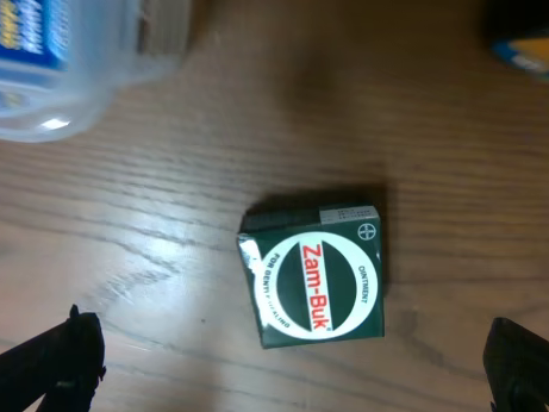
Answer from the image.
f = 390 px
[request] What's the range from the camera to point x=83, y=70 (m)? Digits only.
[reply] 0.148
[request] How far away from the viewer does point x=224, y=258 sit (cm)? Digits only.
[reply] 20.3
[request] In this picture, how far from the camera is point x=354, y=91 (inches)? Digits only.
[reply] 6.7
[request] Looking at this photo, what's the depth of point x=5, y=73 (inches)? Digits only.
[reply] 5.9
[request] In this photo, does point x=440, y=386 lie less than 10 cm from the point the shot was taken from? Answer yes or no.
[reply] no
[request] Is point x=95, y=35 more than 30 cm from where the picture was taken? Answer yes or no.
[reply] no
